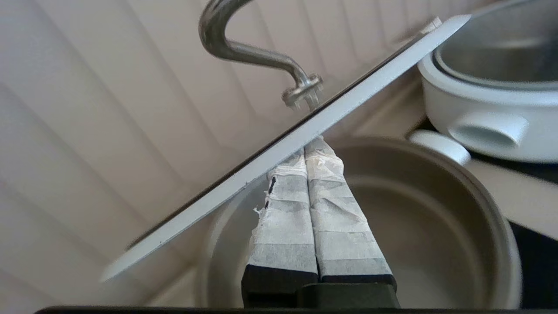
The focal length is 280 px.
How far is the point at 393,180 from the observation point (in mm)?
408

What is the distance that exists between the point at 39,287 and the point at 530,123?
0.678 m

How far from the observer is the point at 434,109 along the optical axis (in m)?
0.484

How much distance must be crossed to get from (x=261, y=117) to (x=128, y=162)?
0.211m

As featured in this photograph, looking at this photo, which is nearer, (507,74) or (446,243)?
(446,243)

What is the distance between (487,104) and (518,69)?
0.209 metres

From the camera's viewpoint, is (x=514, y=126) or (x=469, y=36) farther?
(x=469, y=36)

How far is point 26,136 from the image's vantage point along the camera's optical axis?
304 mm

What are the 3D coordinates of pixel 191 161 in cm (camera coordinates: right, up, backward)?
(-13.8, -0.1, -44.4)

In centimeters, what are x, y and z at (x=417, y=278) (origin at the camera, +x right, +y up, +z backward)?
(17.1, -14.5, -35.0)

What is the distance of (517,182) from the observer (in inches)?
15.86

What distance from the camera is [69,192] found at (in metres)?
0.355

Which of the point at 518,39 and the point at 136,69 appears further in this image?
the point at 518,39

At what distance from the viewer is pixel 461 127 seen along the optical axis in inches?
17.19

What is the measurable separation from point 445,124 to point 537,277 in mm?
244

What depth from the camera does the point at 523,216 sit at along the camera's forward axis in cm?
36.8

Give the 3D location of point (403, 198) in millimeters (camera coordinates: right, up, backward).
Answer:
(175, -52, -401)

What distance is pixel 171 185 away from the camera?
17.40 inches

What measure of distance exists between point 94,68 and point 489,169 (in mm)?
554

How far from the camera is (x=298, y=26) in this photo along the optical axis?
0.444 meters

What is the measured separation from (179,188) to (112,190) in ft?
0.311
